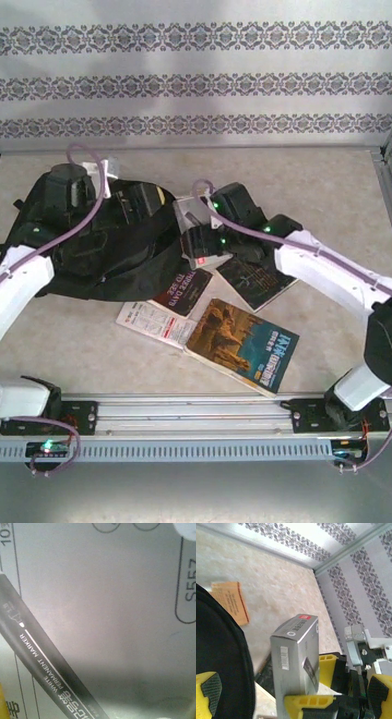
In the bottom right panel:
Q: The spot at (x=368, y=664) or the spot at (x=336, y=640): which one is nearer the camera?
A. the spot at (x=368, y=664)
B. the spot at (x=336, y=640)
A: A. the spot at (x=368, y=664)
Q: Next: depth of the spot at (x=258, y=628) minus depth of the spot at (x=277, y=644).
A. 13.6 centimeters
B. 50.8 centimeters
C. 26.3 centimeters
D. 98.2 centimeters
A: C. 26.3 centimeters
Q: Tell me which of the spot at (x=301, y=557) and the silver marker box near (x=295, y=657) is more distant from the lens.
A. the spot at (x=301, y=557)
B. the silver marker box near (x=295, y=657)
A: A. the spot at (x=301, y=557)
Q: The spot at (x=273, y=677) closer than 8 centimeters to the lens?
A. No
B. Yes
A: A. No
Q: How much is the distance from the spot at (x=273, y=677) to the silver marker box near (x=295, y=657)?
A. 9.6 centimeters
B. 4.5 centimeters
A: B. 4.5 centimeters
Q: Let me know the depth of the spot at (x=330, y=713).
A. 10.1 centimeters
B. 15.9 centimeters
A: B. 15.9 centimeters
